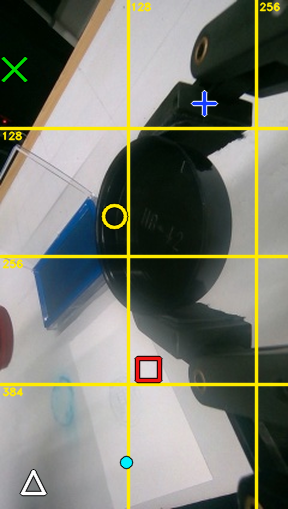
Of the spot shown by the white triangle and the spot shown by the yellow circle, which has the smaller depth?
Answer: spot shown by the yellow circle
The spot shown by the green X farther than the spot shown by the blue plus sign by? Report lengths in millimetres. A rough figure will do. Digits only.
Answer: 1351
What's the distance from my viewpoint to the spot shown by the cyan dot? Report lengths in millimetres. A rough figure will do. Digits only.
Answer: 211
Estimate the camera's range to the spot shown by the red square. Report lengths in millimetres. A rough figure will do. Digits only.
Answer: 210
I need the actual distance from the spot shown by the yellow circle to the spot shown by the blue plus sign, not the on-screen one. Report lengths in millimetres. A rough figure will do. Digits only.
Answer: 69
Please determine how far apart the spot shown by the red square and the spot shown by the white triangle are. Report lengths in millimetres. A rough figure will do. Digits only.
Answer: 225
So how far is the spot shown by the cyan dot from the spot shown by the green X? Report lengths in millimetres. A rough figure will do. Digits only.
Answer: 1833
